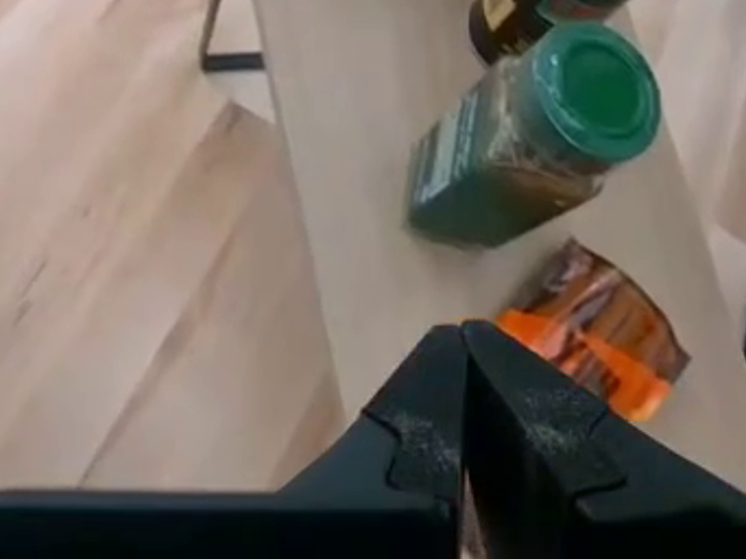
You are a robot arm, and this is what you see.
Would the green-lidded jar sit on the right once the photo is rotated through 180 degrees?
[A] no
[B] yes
[A]
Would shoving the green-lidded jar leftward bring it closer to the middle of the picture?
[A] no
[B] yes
[B]
